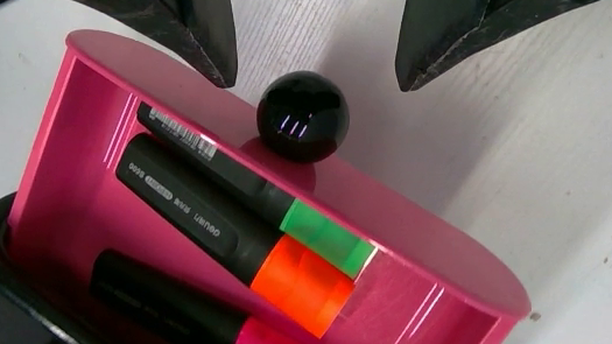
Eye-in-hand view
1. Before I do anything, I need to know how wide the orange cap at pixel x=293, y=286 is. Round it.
Approximately 0.03 metres.
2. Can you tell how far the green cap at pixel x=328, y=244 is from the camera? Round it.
Approximately 0.16 metres.
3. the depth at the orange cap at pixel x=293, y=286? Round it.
Approximately 0.17 metres.
